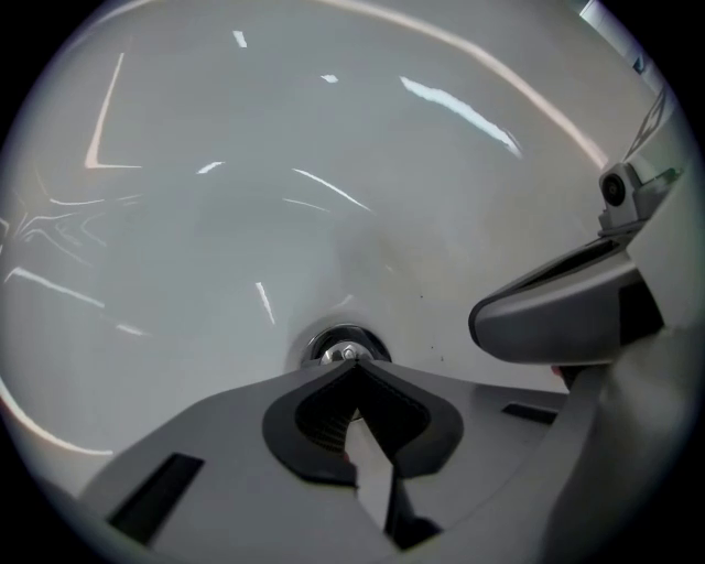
What distance is there between the stopper at [344, 347] and pixel [376, 230]? Tell me briefly.
Answer: My estimate is 9.2 centimeters.
What distance is there between pixel [389, 262] and pixel [364, 143]? Tell me briefly.
Answer: My estimate is 9.7 centimeters.
What distance is there between pixel [375, 145] and pixel [320, 197]? Tell me briefly.
Answer: My estimate is 6.6 centimeters.
What distance is there between pixel [462, 240] and pixel [376, 126]? Tell me briefly.
Answer: My estimate is 12.9 centimeters.
